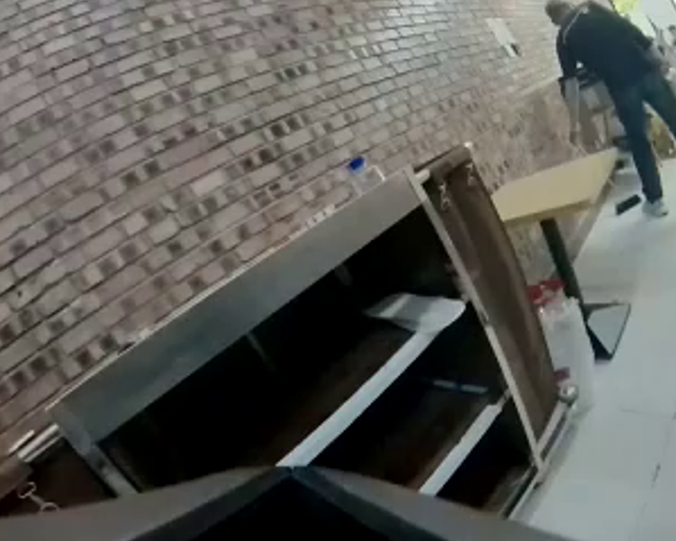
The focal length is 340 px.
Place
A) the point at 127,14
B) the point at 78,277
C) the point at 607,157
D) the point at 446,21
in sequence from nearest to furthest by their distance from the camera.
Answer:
the point at 78,277 < the point at 127,14 < the point at 607,157 < the point at 446,21

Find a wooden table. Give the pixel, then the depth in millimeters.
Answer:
(564, 193), 1140 millimeters

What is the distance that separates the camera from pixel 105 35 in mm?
856

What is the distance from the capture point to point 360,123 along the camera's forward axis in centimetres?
132.9

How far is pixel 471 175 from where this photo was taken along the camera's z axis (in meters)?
0.84

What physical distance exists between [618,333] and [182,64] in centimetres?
202.9

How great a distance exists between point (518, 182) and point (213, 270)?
4.888 ft

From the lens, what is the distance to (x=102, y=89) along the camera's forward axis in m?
0.85

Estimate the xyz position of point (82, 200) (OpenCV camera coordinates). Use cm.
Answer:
(-70.2, -20.9, 79.4)

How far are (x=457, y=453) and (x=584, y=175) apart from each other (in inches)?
44.70

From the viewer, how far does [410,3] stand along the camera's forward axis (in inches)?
65.30

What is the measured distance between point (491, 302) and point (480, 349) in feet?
0.41

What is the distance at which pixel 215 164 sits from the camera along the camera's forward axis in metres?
1.01

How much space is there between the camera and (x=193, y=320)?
44.1 cm

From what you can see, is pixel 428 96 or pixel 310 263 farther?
pixel 428 96

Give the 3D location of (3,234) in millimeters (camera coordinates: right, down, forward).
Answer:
(-888, -117, 670)

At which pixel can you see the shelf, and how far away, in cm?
(324, 336), 99.3 cm

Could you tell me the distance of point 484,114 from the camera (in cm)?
180.9

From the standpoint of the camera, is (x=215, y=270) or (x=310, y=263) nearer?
(x=310, y=263)
